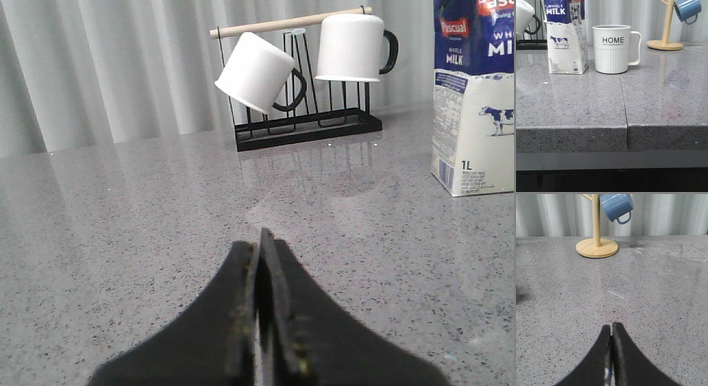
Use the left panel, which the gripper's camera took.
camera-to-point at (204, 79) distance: 0.772 meters
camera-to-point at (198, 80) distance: 0.767 meters
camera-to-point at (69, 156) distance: 0.742 meters
